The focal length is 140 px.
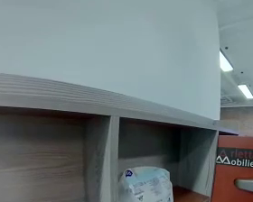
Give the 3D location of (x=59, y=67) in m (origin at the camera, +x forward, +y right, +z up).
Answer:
(0.267, -0.126, 0.066)

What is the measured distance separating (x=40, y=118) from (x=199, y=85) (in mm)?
540

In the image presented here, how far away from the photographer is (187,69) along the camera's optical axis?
48.8 centimetres

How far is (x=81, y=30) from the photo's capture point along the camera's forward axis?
0.298 m

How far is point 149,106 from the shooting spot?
1.134 feet

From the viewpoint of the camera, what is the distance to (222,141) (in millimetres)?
308

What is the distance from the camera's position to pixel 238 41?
1.900 meters

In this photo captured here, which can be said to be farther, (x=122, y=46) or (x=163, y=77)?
(x=163, y=77)

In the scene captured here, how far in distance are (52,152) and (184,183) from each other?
0.388 metres

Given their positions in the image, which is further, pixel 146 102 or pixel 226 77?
pixel 226 77

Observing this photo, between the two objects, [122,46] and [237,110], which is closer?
[122,46]

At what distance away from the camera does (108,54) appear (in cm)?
32.3

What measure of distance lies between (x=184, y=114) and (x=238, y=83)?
4.112 meters

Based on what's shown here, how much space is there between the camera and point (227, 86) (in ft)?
12.028

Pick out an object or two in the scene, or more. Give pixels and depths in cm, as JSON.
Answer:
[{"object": "book", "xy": [229, 196], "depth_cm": 24.6}, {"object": "packet", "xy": [145, 188], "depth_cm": 23.9}]

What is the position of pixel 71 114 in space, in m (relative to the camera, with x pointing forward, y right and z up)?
(0.180, -0.070, -0.015)

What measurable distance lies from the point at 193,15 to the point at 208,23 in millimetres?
169

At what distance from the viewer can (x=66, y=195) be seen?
228mm
